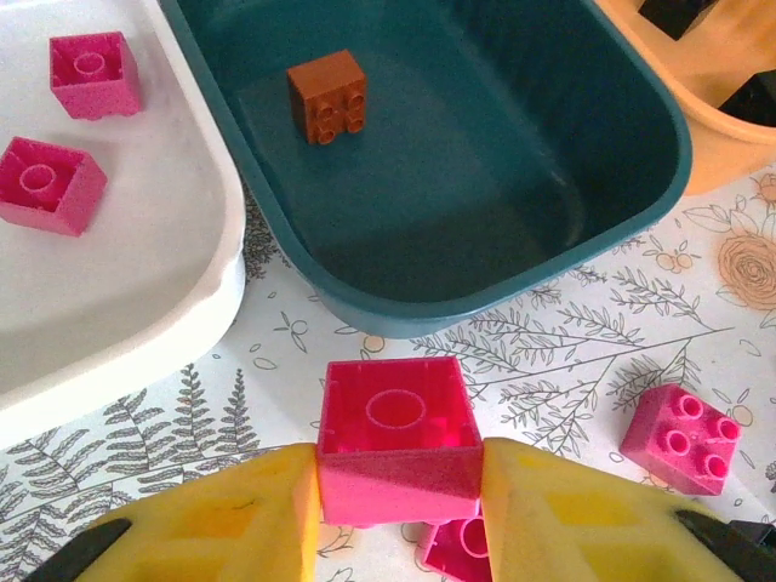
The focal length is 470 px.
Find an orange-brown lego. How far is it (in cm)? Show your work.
Pixel: (329, 95)
Opposite edges: (320, 58), (344, 131)
Size in the image = √((344 - 320)² + (131 - 58)²) = 77 px
True size ≈ 3.4 cm
Distance = focal length × true size / size in the image = 470 × 3.4 / 77 = 20.8 cm
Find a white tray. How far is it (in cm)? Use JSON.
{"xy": [147, 279], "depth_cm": 20.1}
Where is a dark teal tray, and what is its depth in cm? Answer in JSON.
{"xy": [631, 158], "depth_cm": 19.8}
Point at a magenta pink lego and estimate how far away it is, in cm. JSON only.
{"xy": [393, 424], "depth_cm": 9.4}
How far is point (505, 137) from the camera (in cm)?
24.8
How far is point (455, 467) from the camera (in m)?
0.089
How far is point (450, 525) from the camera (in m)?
0.162
